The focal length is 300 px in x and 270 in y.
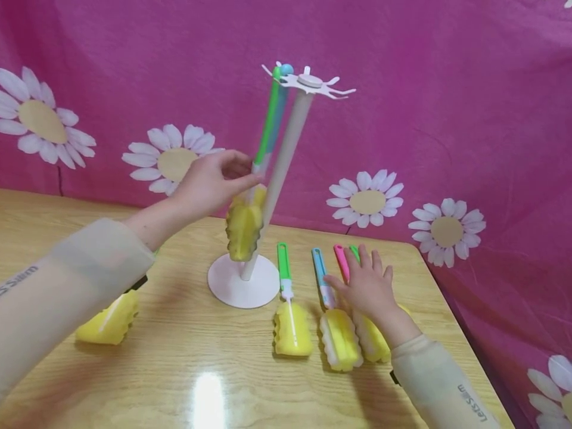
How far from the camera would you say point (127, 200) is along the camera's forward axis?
2.022 feet

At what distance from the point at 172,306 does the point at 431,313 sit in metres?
0.50

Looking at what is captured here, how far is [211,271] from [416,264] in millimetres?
486

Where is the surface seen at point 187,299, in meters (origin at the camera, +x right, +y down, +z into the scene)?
(-0.169, 0.161, 0.509)

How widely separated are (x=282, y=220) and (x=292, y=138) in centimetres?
37.7

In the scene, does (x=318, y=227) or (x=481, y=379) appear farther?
(x=318, y=227)

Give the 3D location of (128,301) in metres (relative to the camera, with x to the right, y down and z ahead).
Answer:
(-0.230, 0.142, 0.437)

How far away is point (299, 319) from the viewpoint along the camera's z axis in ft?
1.64

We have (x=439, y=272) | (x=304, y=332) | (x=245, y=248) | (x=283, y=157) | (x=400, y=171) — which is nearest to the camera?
(x=283, y=157)

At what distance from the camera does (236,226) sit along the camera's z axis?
0.39m

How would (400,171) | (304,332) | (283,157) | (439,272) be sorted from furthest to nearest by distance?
(439,272) → (400,171) → (304,332) → (283,157)

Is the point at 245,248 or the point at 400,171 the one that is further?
the point at 400,171

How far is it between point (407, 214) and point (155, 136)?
22.43 inches

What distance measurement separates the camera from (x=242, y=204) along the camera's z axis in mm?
397

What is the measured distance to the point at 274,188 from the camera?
40.6 centimetres

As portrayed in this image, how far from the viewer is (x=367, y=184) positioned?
2.020ft

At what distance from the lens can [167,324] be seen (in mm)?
467

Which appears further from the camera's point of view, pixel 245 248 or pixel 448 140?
pixel 448 140

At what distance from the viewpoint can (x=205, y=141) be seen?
1.766ft

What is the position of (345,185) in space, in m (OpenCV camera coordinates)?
(0.125, -0.068, 0.628)

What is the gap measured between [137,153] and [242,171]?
0.828ft

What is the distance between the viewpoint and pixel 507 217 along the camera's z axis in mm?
553

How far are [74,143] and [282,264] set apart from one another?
445 millimetres
